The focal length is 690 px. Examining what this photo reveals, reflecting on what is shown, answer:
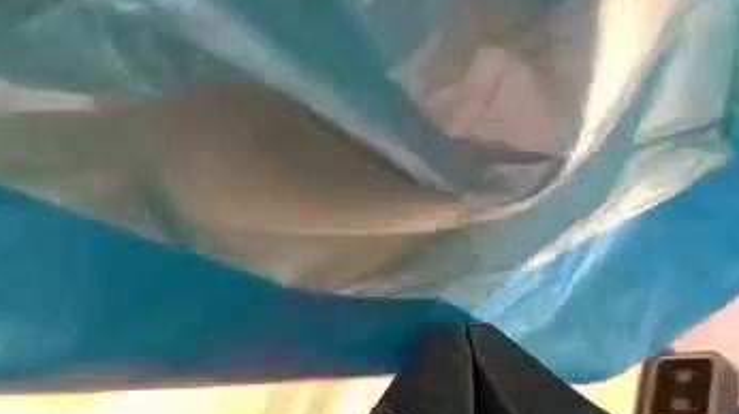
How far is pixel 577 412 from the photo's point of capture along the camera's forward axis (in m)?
0.07

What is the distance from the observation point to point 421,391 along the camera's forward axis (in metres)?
0.08

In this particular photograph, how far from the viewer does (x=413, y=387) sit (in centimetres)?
7.8

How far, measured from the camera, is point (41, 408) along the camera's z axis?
256 mm
